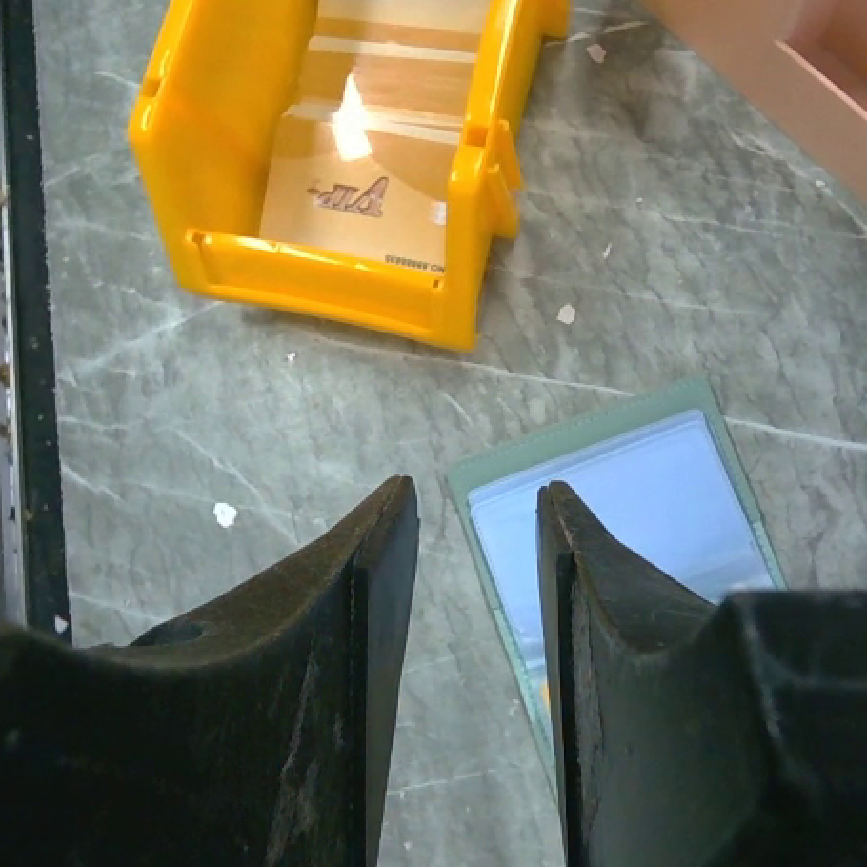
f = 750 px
> Is the yellow bin located at (216, 94) farther from the right or left edge of the photo?
Right
> Viewed in portrait after an anticlockwise quarter-turn, does the yellow bin located at (216, 94) lie toward the bottom or top?
Bottom
> Would a sideways shift to the camera's left take the gripper away from or toward the tan-brown credit card located at (357, 189)?
Toward
